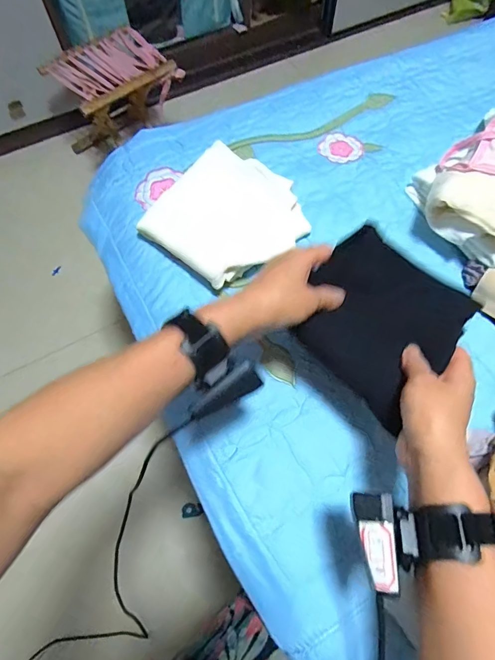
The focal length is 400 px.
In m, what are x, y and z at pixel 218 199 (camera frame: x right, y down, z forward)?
(-0.040, -0.180, 0.549)

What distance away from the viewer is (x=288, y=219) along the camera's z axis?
55.2cm

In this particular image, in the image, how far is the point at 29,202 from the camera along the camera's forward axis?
157.5 cm

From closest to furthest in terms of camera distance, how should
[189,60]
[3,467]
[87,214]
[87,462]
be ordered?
1. [3,467]
2. [87,462]
3. [87,214]
4. [189,60]

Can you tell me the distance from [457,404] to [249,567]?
0.841ft

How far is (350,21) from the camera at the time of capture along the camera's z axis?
156.3cm

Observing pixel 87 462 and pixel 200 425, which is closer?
pixel 87 462

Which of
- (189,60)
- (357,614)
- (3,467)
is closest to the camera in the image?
(3,467)

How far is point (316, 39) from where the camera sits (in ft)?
5.264

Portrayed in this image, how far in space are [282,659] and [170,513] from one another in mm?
544

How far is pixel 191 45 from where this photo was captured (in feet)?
4.447

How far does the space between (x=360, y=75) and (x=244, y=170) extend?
13.20 inches

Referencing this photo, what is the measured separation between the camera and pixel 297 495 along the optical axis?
420 mm

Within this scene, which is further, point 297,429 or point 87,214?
point 87,214

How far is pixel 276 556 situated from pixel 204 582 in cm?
58.2

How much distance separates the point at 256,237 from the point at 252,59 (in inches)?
55.20

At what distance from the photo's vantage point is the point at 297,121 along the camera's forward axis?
672mm

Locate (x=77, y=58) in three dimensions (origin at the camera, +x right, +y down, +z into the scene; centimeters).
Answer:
(-49.1, -78.7, 114.9)

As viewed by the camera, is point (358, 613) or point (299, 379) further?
point (299, 379)

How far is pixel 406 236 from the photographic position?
1.842 ft

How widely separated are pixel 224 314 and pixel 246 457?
183mm

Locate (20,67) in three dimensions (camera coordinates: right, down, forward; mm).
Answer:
(-665, -769, 1163)

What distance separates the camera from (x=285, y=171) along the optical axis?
24.10 inches
